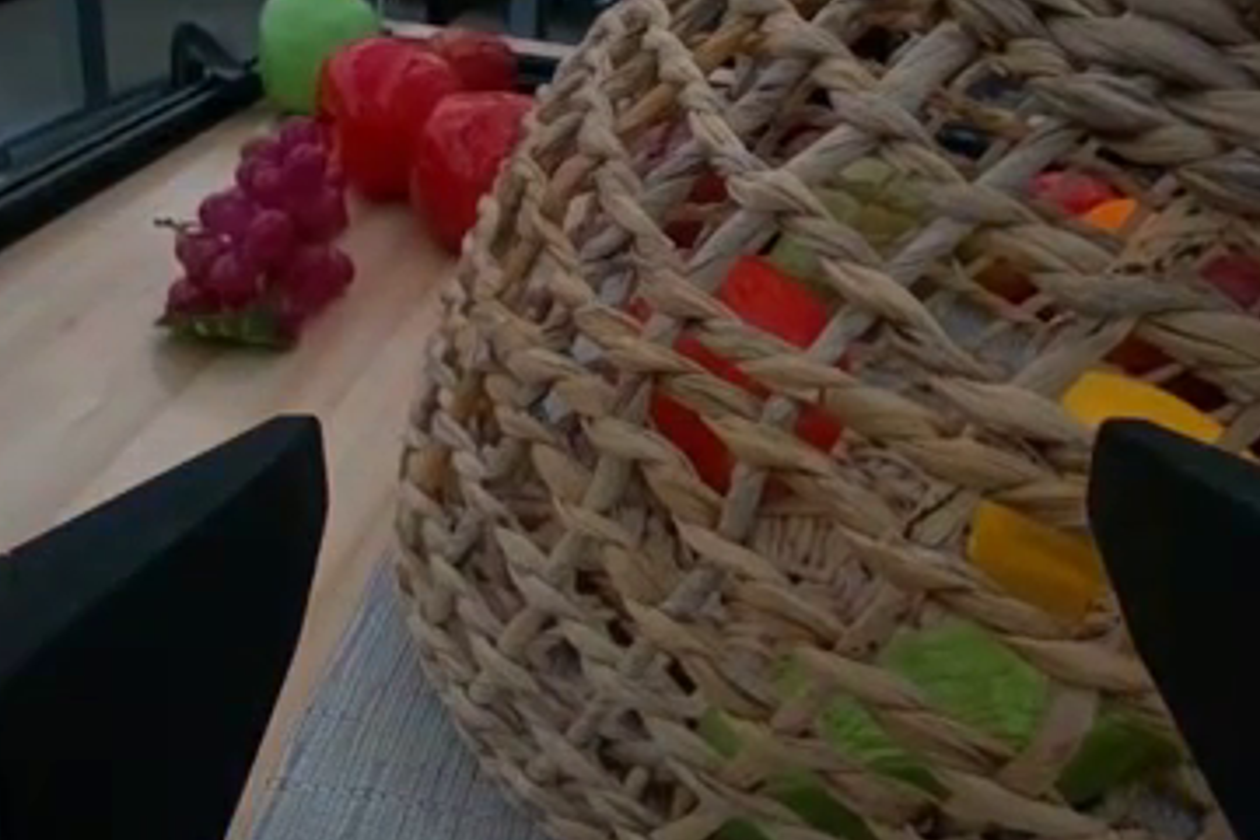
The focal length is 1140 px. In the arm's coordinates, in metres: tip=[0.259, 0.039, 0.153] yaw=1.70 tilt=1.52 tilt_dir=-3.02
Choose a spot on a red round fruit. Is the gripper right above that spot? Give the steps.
Red round fruit: at (470, 131)
Where the gripper would land: below the image
Error right in the image: about -0.075 m
Error up in the image: about 0.425 m
Image right, in the arm's axes = (cos(yaw), sin(yaw)) = (cos(1.70), sin(1.70)) = (-0.129, 0.992)
Image up, in the arm's axes = (-sin(yaw), cos(yaw)) = (-0.992, -0.129)
Move = error right * image right + error up * image up = -0.075 * (-0.129, 0.992) + 0.425 * (-0.992, -0.129) = (-0.412, -0.129) m
New position = tip + move = (0.259, 0.039) + (-0.412, -0.129) = (-0.153, -0.090) m
Length of the move = sqrt((-0.412)^2 + (-0.129)^2) = 0.432 m
Lined up (within 0.02 m)? 0.432 >= 0.02, so no
